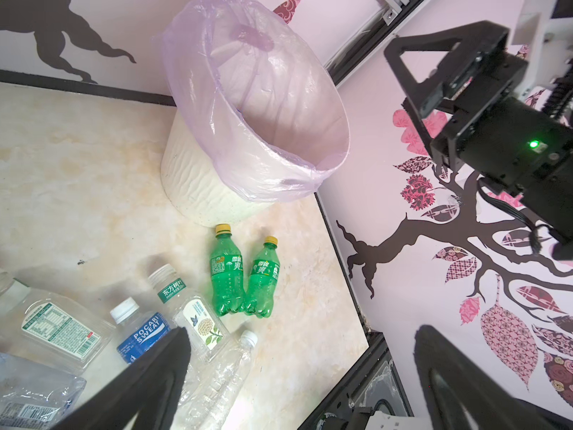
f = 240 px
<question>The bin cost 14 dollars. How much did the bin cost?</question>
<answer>14 dollars</answer>
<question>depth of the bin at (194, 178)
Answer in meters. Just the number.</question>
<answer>0.39</answer>
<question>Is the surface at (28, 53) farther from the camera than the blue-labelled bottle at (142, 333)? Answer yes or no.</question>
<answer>yes</answer>
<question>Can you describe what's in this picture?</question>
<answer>Several drink bottles lie on a pale surface near a lined bin, with a tree-patterned wall behind and robot gripper parts in view.</answer>
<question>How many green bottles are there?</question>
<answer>There are two green bottles.</answer>
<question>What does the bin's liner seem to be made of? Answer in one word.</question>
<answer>Plastic</answer>
